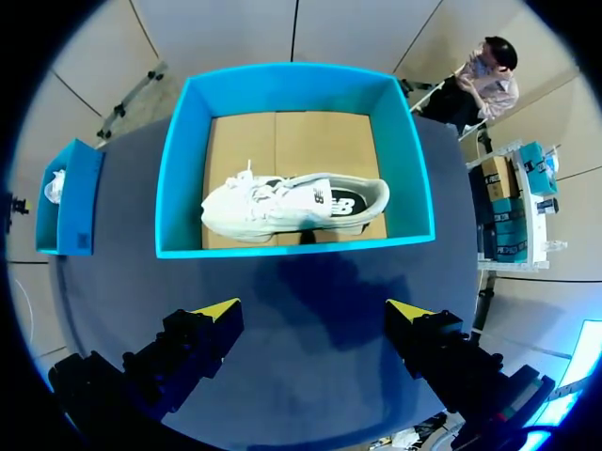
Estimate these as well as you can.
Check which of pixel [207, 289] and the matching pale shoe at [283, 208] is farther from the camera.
pixel [207, 289]
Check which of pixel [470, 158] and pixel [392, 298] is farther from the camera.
pixel [470, 158]
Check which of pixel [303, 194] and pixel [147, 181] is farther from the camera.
pixel [147, 181]
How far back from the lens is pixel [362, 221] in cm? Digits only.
28.2
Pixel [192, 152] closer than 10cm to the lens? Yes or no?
no
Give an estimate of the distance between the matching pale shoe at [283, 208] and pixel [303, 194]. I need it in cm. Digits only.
3.1
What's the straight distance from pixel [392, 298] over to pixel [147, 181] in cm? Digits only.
59.8
